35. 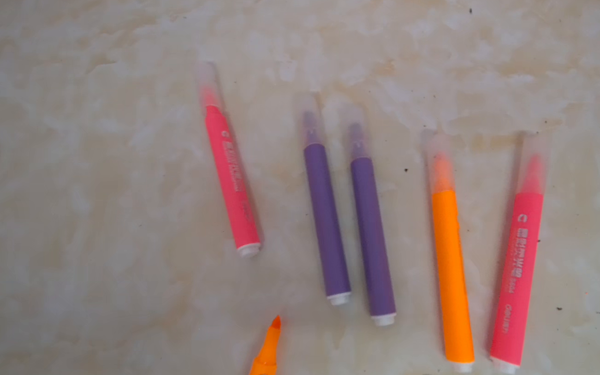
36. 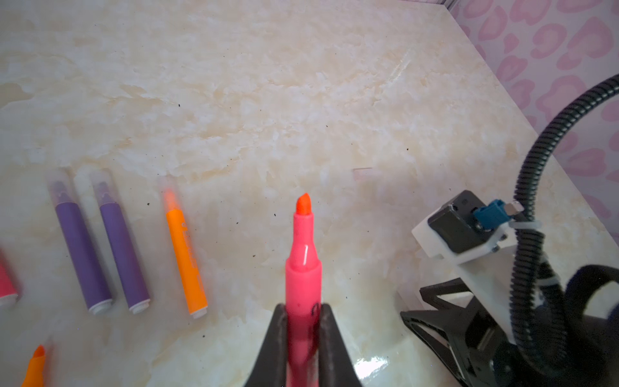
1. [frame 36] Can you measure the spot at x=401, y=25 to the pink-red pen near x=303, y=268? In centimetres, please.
~59.8 cm
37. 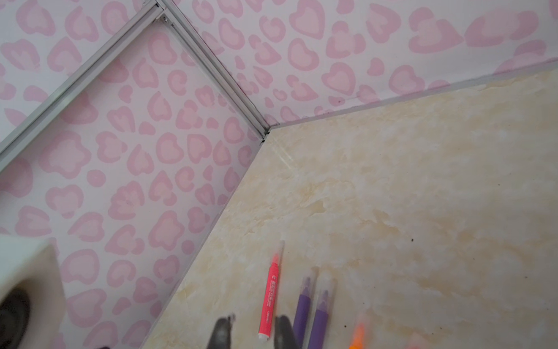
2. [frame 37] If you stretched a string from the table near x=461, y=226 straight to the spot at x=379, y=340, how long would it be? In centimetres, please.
~14.9 cm
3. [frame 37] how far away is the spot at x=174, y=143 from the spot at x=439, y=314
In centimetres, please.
~59.7 cm
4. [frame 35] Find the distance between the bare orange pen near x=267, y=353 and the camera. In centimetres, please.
~18.3 cm
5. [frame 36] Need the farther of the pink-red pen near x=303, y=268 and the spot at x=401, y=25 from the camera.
the spot at x=401, y=25
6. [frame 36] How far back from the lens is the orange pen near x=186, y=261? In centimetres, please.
~20.3 cm
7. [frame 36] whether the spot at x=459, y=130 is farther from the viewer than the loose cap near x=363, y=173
yes
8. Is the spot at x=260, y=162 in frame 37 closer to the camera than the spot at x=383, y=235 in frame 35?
no
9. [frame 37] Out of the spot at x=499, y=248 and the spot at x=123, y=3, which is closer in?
the spot at x=499, y=248
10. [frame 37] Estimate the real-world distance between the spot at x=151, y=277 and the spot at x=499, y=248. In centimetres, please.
~63.4 cm
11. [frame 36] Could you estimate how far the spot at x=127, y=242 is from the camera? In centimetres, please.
~20.1 cm
